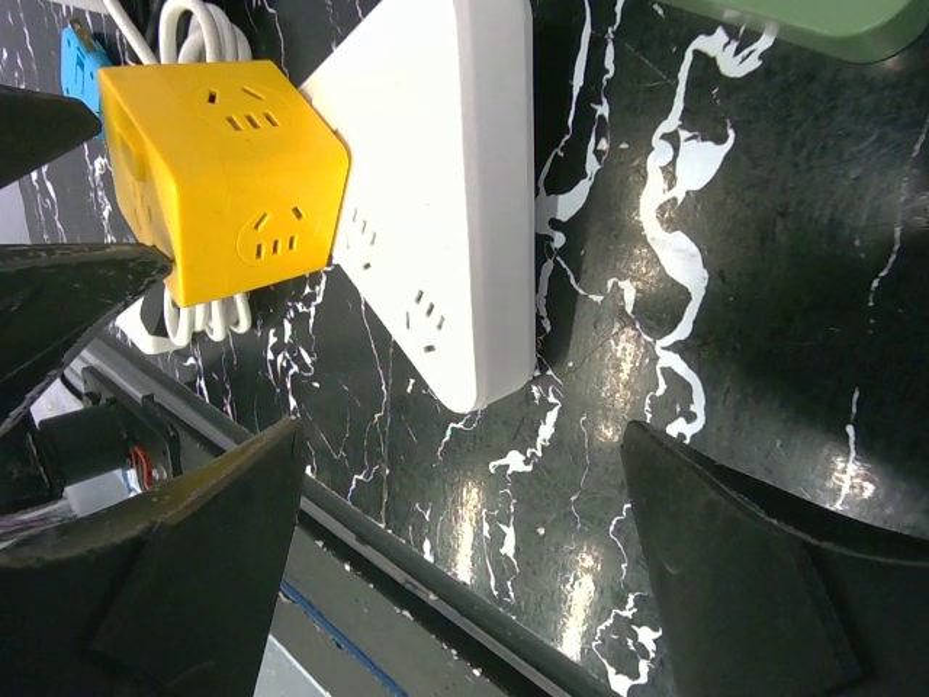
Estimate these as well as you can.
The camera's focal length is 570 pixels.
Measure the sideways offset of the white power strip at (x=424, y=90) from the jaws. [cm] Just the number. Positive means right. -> -1.1
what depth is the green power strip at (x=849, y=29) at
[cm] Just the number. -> 11.1
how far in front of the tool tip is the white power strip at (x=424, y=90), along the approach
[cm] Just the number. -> 7.8
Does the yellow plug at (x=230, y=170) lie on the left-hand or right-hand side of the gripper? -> left
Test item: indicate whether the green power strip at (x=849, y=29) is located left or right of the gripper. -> right
